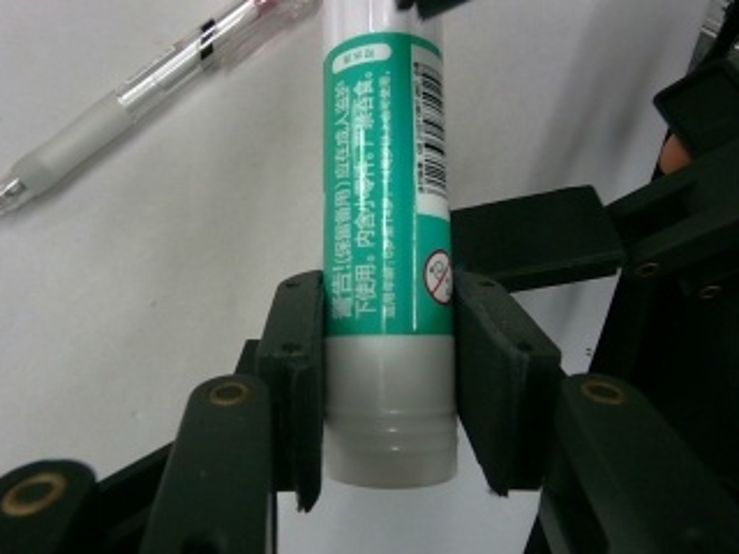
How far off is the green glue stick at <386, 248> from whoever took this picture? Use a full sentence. Along the camera's viewing axis, the green glue stick at <386, 248> is 7.7 centimeters out.
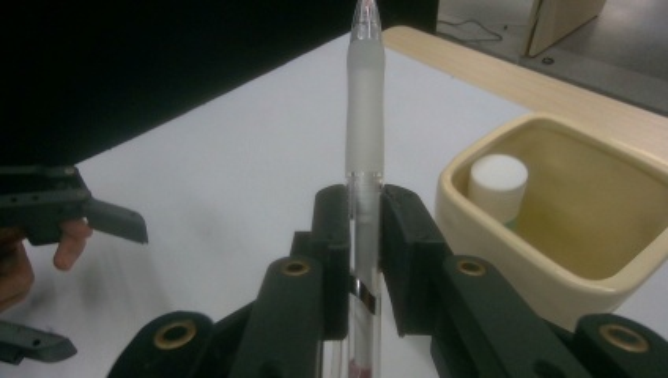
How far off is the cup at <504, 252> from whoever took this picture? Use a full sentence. Along the camera's viewing axis, the cup at <504, 252> is 13.6 centimeters out.
